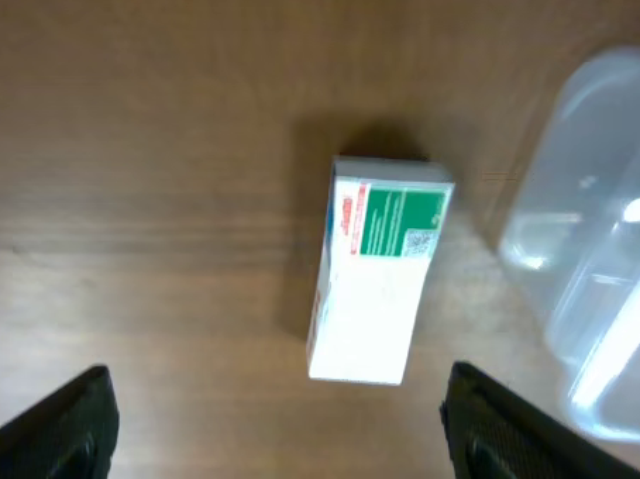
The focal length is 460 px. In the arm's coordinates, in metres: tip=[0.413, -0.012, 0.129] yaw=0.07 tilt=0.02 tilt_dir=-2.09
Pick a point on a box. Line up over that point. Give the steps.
Box: pixel (391, 195)
Spot straight below the gripper: (286, 167)
Gap right in the picture ≈ 0.044 m
Gap up in the picture ≈ -0.002 m
Picture right, in the arm's axes = (cos(yaw), sin(yaw)) = (cos(0.07), sin(0.07)) = (0.998, 0.070)
Picture up, in the arm's axes = (-sin(yaw), cos(yaw)) = (-0.070, 0.998)
Move = gap right × picture right + gap up × picture up = 0.044 × (0.998, 0.070) + (-0.002) × (-0.070, 0.998) = (0.044, 0.001) m
Target = tip + move = (0.413, -0.012) + (0.044, 0.001) = (0.457, -0.011) m
Distance to move = √(0.044² + 0.001²) = 0.044 m
Lined up before the move (within 0.02 m)? 0.044 ≥ 0.02, so no
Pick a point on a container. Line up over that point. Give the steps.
Container: pixel (616, 245)
Spot straight below the gripper: (286, 167)
Gap right in the picture ≈ 0.172 m
Gap up in the picture ≈ -0.040 m
Picture right, in the arm's axes = (cos(yaw), sin(yaw)) = (cos(0.07), sin(0.07)) = (0.998, 0.070)
Picture up, in the arm's axes = (-sin(yaw), cos(yaw)) = (-0.070, 0.998)
Move = gap right × picture right + gap up × picture up = 0.172 × (0.998, 0.070) + (-0.040) × (-0.070, 0.998) = (0.174, -0.028) m
Target = tip + move = (0.413, -0.012) + (0.174, -0.028) = (0.587, -0.040) m
Distance to move = √(0.174² + (-0.028)²) = 0.176 m
Lined up before the move (within 0.02 m)? 0.176 ≥ 0.02, so no
